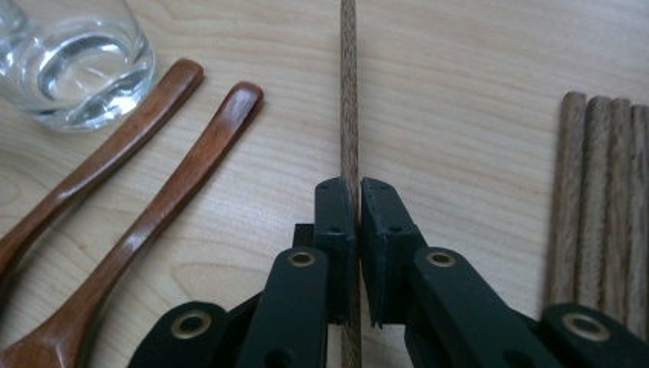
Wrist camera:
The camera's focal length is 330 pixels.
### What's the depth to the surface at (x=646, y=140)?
12.6cm.

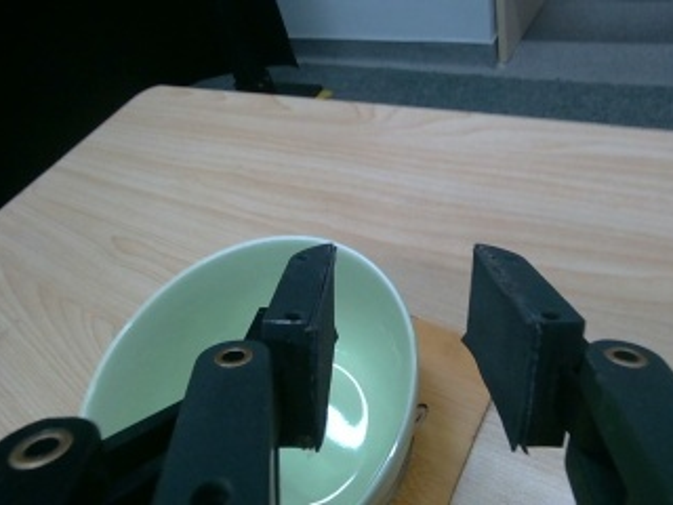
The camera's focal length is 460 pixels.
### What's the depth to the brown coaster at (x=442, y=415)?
19.0cm.

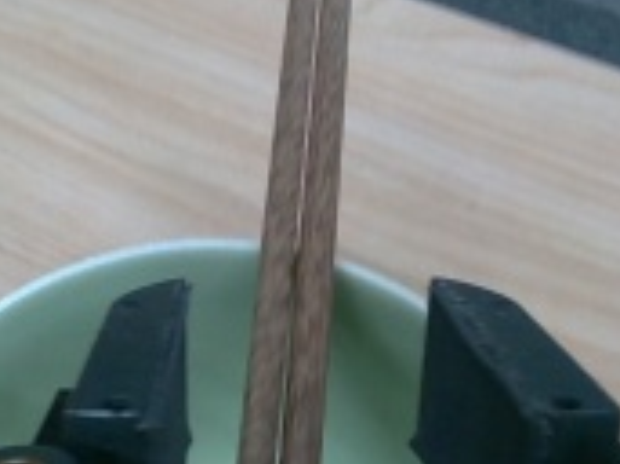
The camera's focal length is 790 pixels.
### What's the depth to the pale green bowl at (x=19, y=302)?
14.2cm.

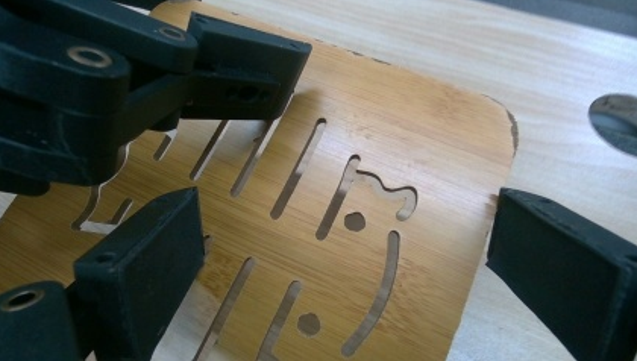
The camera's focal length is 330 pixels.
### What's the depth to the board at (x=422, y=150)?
9.1cm.

